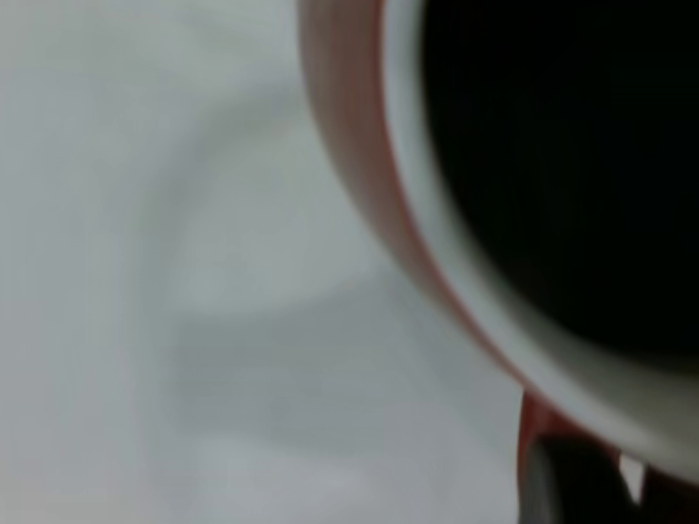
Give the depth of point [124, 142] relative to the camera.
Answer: 18.9 centimeters
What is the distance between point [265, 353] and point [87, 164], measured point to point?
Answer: 4.8 centimeters
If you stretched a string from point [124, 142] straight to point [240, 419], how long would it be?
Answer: 5.7 centimeters
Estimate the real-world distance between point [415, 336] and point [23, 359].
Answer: 7.3 centimeters
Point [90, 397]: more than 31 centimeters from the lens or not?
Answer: no
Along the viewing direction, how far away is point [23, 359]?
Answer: 19.9 centimeters
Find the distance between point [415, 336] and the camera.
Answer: 20.2 centimeters
